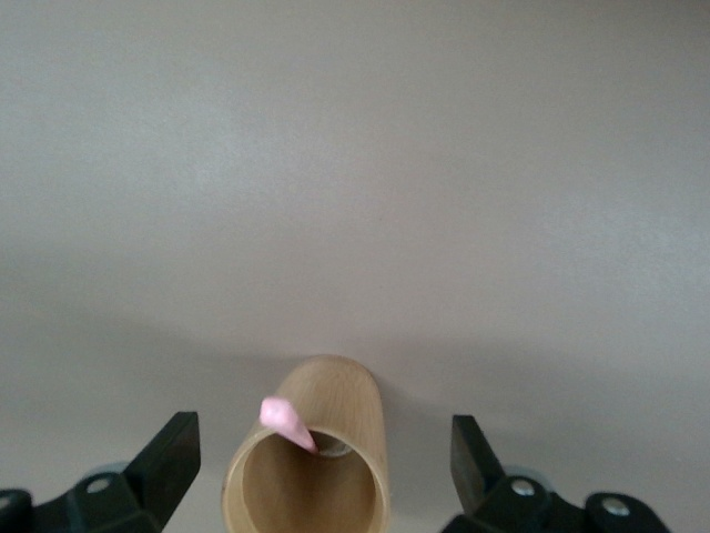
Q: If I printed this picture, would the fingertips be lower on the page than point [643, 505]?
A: no
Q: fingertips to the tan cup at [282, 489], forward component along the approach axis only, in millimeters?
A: 77 millimeters
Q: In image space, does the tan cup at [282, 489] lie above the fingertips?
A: no
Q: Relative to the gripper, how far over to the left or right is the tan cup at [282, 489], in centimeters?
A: 3.3 centimeters left
